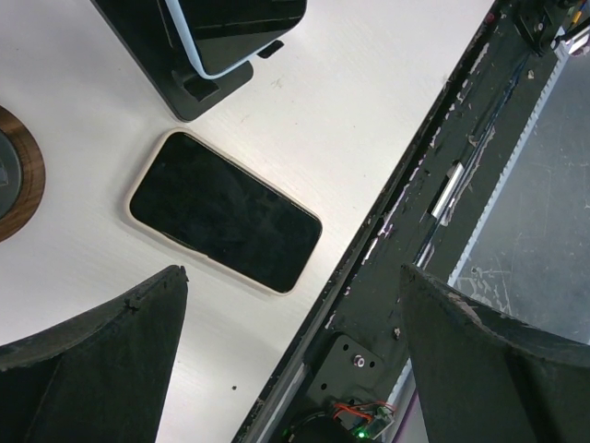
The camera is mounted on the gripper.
Operator: How far is it from the fingertips to the black phone stand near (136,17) in meters? Roughly is fine.
Robot: 0.22 m
